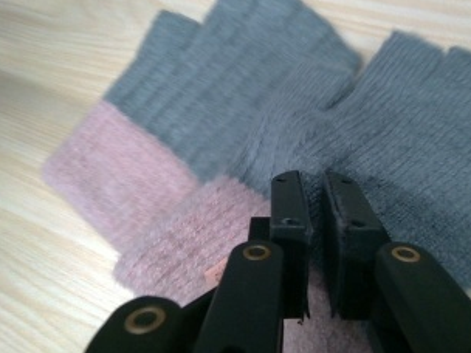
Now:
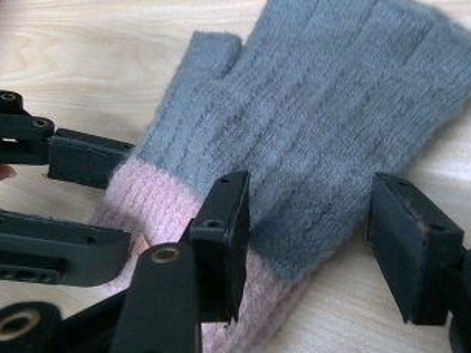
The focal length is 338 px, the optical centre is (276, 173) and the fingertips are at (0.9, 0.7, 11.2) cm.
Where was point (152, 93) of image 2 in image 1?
[94, 39]
